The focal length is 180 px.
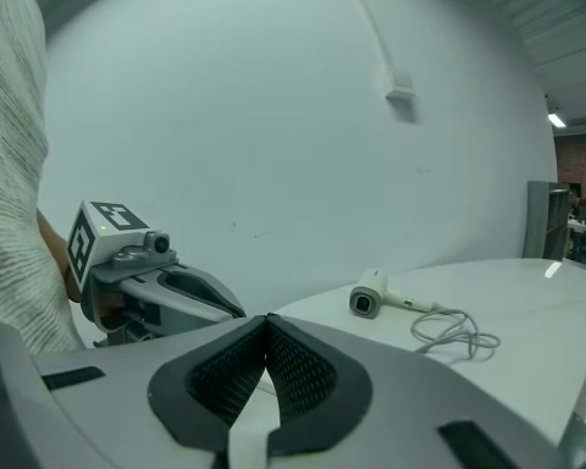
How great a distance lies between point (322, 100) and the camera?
1.349 ft

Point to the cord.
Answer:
(457, 334)

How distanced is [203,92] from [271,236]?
1.390ft

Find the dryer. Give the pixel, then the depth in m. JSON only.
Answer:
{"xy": [369, 298], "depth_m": 0.374}

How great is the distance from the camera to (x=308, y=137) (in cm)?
43.0

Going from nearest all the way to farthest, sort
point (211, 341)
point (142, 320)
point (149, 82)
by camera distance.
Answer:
1. point (211, 341)
2. point (142, 320)
3. point (149, 82)

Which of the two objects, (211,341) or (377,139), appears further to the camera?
(377,139)

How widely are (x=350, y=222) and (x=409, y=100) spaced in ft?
1.403

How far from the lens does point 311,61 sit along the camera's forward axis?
379mm

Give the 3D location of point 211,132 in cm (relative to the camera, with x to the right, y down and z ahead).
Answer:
(-19.9, -25.4, 38.9)

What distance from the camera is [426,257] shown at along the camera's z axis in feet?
1.883

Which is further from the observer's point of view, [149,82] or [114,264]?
[149,82]

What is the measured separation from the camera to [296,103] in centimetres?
40.3

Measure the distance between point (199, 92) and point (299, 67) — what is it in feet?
0.900

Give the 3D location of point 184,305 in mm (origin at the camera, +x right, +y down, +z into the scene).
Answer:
(-76, 53, 116)

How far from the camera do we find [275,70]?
37.3 centimetres

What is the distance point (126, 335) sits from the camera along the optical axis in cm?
11.4

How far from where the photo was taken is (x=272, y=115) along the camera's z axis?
40.3 centimetres

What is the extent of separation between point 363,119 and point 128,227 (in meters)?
0.557
